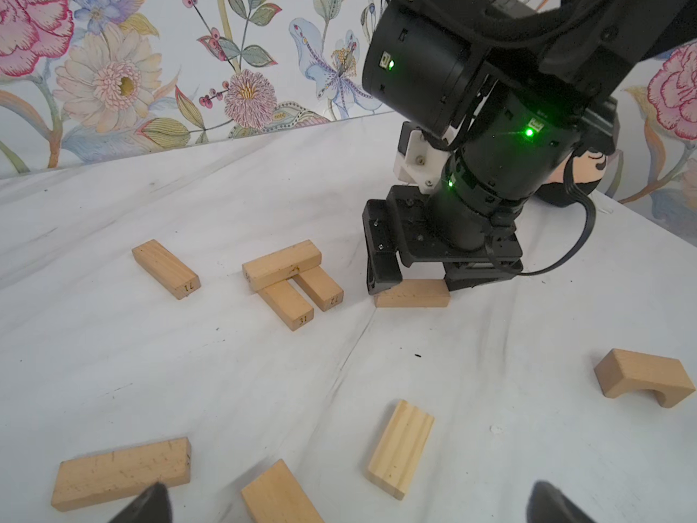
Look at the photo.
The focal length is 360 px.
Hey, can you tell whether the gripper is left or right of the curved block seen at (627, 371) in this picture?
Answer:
left
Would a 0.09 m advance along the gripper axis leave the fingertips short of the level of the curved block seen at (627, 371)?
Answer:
yes
